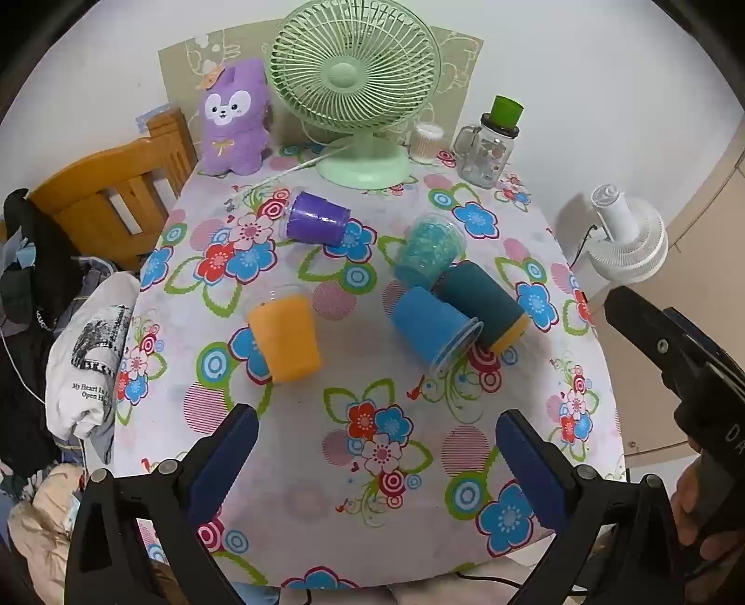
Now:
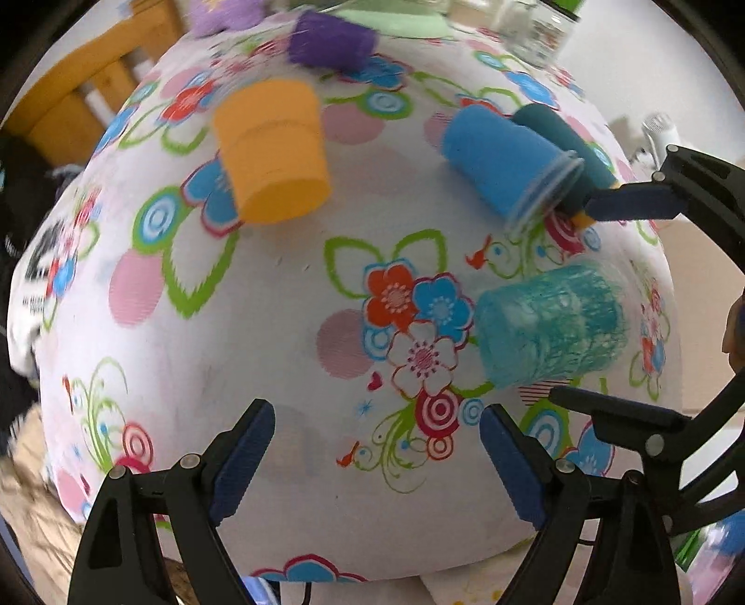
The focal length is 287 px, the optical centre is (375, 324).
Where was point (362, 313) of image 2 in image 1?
[346, 431]
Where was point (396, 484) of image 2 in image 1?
[370, 522]
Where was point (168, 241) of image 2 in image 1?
[226, 382]
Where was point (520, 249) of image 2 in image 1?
[445, 380]
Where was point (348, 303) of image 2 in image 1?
[338, 426]
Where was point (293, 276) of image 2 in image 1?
[307, 411]
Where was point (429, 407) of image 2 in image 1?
[386, 479]
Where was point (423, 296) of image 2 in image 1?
[381, 419]
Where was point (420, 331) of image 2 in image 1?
[379, 439]
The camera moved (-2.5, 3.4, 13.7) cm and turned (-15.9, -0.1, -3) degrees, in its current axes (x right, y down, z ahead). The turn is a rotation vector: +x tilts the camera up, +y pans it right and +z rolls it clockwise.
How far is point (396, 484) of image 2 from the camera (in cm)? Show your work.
Match in image 1: (370, 522)
Lens distortion: too large to triangulate
Estimated depth ≈ 14.6 cm
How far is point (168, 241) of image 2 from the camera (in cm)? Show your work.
Match in image 1: (226, 382)
Lens distortion: too large to triangulate
Estimated depth ≈ 15.2 cm
